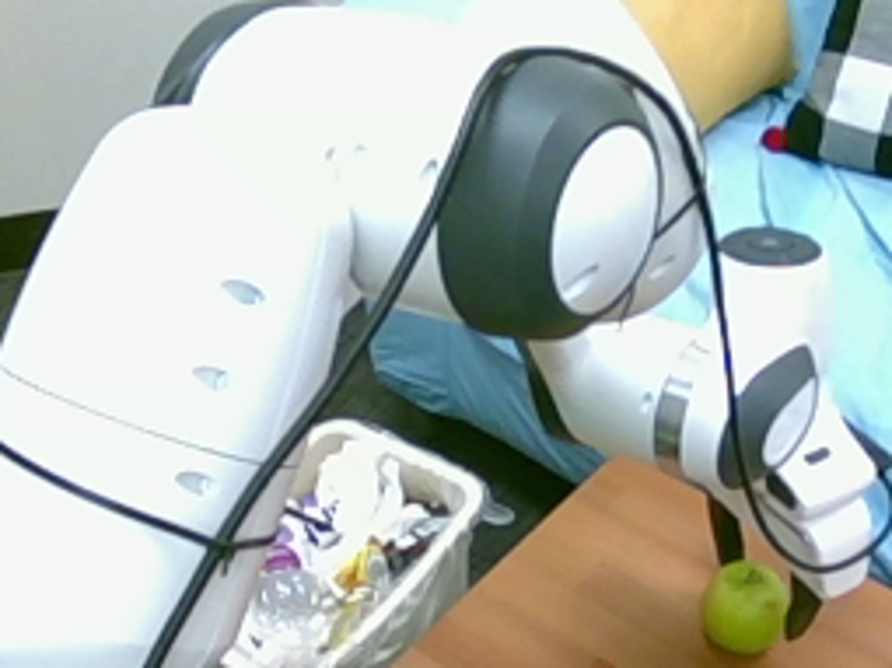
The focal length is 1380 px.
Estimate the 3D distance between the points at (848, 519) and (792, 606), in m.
0.13
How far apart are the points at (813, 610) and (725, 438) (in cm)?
27.1
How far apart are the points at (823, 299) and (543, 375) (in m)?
0.19
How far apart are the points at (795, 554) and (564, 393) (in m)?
0.23
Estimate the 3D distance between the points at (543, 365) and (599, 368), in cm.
4.2
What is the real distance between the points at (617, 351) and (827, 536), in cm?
20.7
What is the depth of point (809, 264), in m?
0.89
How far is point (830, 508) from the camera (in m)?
0.97
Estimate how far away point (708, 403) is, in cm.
85.8
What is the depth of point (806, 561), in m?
1.00
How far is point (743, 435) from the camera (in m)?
0.85
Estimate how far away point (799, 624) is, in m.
1.08
